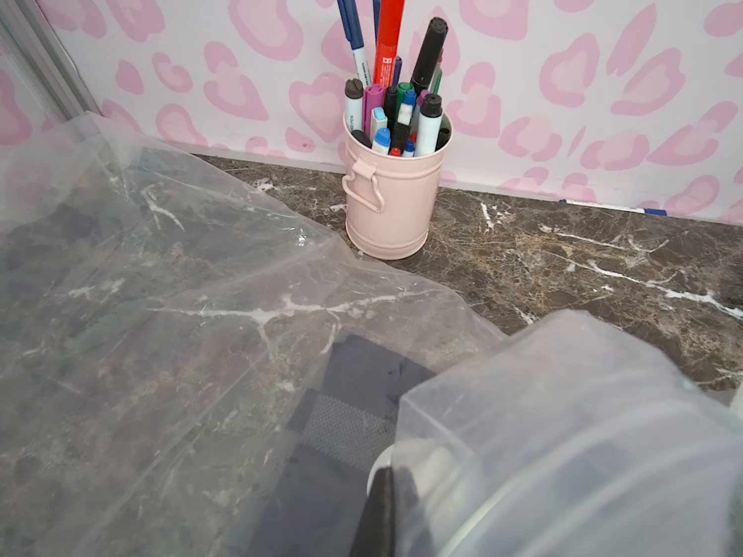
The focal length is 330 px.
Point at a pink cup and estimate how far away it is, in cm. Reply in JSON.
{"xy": [390, 187], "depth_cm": 27.6}
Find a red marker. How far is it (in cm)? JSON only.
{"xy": [383, 69], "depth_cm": 23.8}
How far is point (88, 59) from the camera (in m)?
0.364
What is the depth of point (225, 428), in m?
0.251
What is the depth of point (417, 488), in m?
0.124
